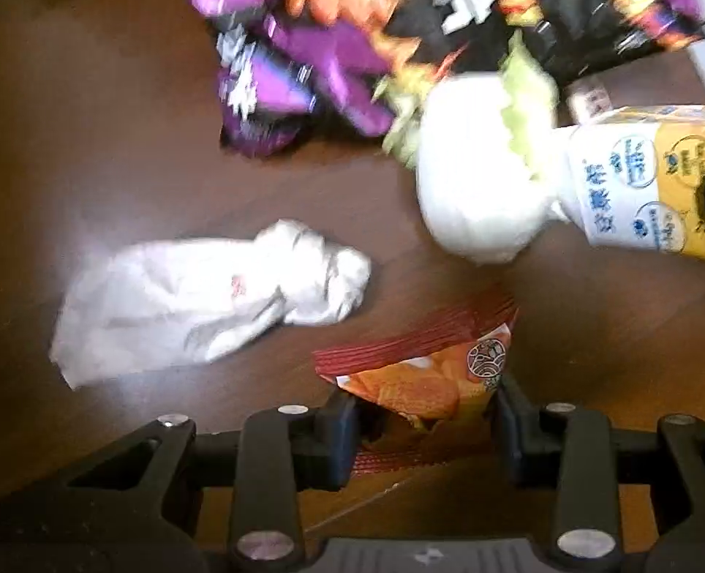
Prompt: As seen in the photo, which lies farther from the camera: the small orange snack packet seen at (425, 380) or the knotted white wrapper seen at (213, 300)?
Response: The knotted white wrapper.

Prompt: How far away from the viewer does the dark wooden floor seen at (31, 132) sit in centimeters?
Response: Approx. 23.6 centimeters.

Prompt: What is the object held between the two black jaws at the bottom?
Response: A small snack packet

Prompt: How far away does the surface at (63, 432) sit from the point where this was shot in centimeters?
Response: Approx. 22.8 centimeters.

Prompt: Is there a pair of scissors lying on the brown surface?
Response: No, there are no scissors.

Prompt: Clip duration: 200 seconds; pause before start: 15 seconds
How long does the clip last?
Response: 200 seconds

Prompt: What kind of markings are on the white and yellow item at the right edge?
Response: It has blue printed characters and round outlined emblems.

Prompt: What's the depth to the surface at (649, 190) in centimeters?
Response: Approx. 16.6 centimeters.

